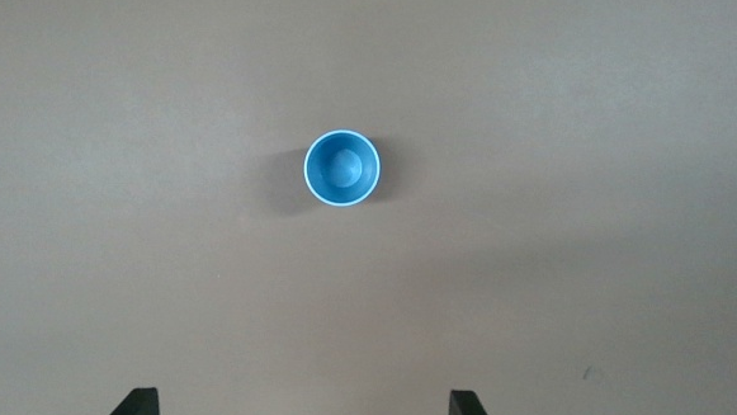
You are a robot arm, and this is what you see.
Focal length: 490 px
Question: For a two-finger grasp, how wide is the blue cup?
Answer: ~3.4 inches.

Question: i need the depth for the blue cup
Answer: ~23.4 inches.

